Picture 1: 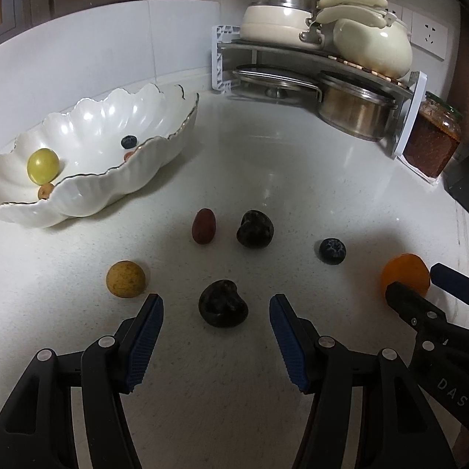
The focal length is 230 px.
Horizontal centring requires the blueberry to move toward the left.
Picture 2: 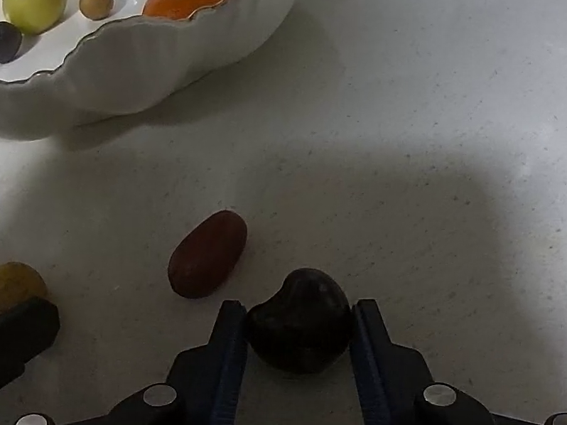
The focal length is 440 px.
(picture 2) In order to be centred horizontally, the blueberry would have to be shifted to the right.
